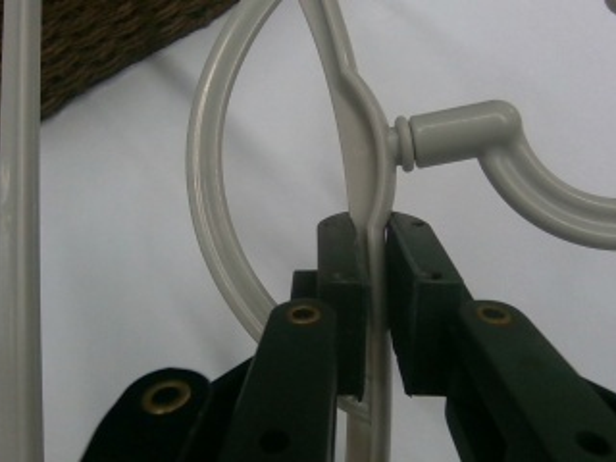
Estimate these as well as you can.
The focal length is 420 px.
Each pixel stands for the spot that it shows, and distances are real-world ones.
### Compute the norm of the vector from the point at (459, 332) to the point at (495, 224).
approx. 18.5 centimeters

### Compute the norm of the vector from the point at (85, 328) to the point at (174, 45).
approx. 20.4 centimeters

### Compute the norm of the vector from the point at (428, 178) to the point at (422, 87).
approx. 6.8 centimeters

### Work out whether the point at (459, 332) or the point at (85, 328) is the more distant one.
the point at (85, 328)

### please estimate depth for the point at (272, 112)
approx. 27.7 centimeters

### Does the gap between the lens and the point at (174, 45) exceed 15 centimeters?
yes

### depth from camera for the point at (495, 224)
approx. 23.1 centimeters

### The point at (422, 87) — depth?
approx. 27.2 centimeters

